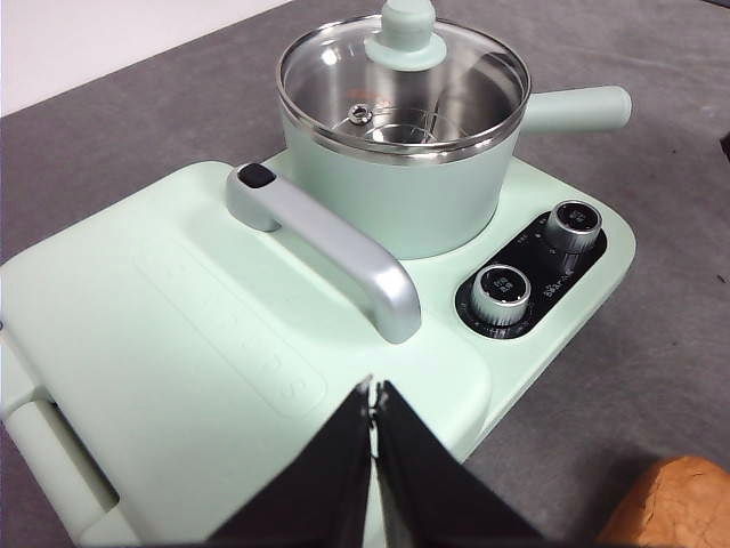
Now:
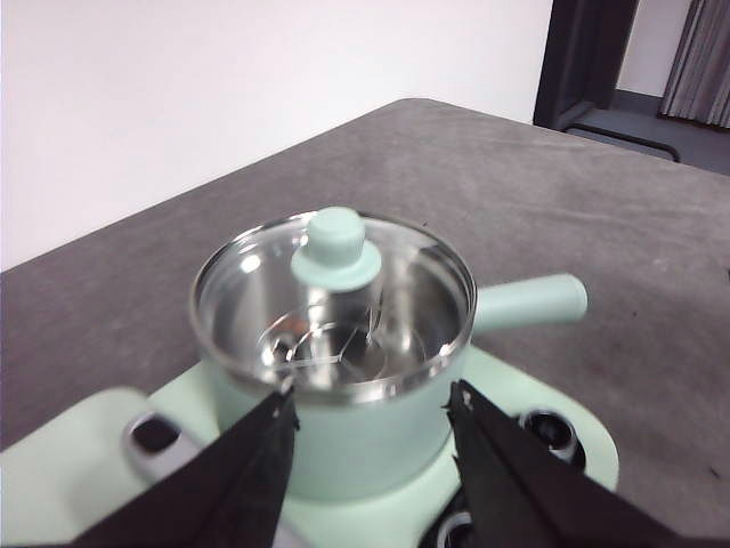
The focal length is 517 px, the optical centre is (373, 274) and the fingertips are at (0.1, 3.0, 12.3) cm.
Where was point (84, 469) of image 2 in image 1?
[195, 209]
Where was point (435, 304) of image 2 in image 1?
[487, 110]
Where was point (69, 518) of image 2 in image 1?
[187, 236]
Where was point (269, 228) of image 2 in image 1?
[346, 25]
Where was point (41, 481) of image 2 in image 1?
[160, 214]
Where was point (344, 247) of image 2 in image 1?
[416, 28]
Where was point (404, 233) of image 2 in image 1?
[467, 37]
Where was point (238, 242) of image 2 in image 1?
[321, 32]
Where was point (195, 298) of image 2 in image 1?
[282, 76]
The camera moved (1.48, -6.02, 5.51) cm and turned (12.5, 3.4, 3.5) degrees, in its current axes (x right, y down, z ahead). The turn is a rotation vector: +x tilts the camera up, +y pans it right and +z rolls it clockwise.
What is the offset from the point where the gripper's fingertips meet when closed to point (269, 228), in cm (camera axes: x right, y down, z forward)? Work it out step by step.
Same point in image 1: (346, 25)
Lens distortion: small
With the camera's turn undone = (346, 25) rotated by (-12.5, -3.4, -3.5) degrees = (307, 154)
Shift in y = 154 - 228 = -74 px
Pixels from centre = 154 - 274 = -120 px
Depth = (focal length * move down - pixels from centre * move ahead) / shift = (517 * (-6.02) - (-120) * 5.51) / (-74) = (-3112.34 - (-661.2)) / (-74) = -2451.14 / (-74) = 33.1 cm
Right of the camera = (x - centre x) * depth / focal length = (269 - 373) * 33.1 / 517 = -6.7 cm
Down from the camera = (y - centre y) * depth / focal length = (228 - 274) * 33.1 / 517 = -2.9 cm
Offset = (right, down, depth) - fingertips = (-6.7, -2.9, 33.1) - (0.1, 3.0, 12.3) = (-6.8, -5.9, 20.8) cm
Is that point where the fingertips would close? no
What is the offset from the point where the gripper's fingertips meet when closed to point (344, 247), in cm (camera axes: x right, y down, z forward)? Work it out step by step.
Same point in image 1: (416, 28)
Lens distortion: small
With the camera's turn undone = (416, 28) rotated by (-12.5, -3.4, -3.5) degrees = (372, 154)
Shift in y = 154 - 247 = -93 px
Pixels from centre = 154 - 274 = -120 px
Depth = (focal length * move down - pixels from centre * move ahead) / shift = (517 * (-6.02) - (-120) * 5.51) / (-93) = (-3112.34 - (-661.2)) / (-93) = -2451.14 / (-93) = 26.4 cm
Right of the camera = (x - centre x) * depth / focal length = (344 - 373) * 26.4 / 517 = -1.5 cm
Down from the camera = (y - centre y) * depth / focal length = (247 - 274) * 26.4 / 517 = -1.4 cm
Offset = (right, down, depth) - fingertips = (-1.5, -1.4, 26.4) - (0.1, 3.0, 12.3) = (-1.6, -4.4, 14.1) cm
Is that point where the fingertips would close? no
